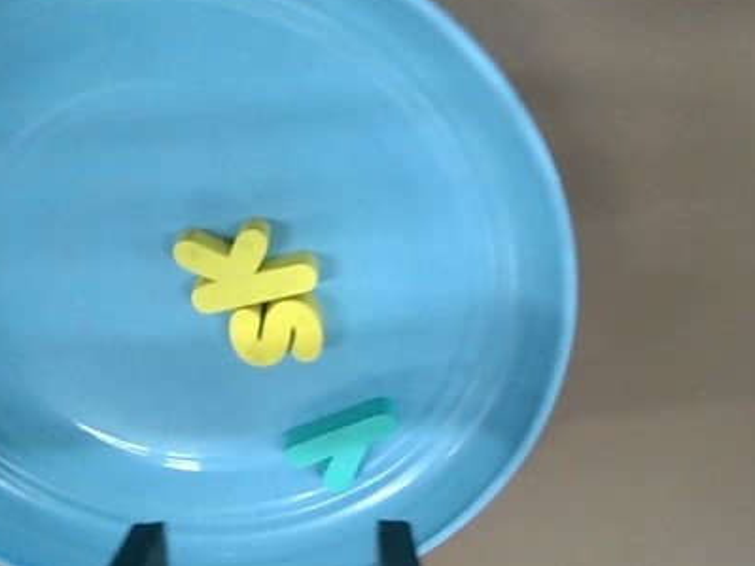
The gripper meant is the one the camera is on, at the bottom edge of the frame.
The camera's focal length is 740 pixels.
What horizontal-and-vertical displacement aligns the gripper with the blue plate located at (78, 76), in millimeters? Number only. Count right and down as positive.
(-45, -109)
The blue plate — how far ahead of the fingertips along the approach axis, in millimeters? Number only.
14
